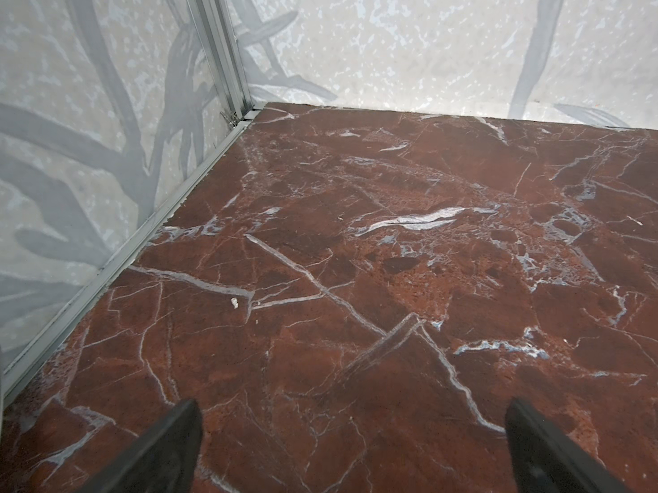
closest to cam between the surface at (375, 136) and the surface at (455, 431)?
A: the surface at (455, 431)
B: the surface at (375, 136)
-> A
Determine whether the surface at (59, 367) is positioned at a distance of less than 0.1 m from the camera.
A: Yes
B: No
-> B
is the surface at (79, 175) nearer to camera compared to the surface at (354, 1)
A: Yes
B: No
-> A
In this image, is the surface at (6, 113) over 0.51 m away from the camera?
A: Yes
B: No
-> B
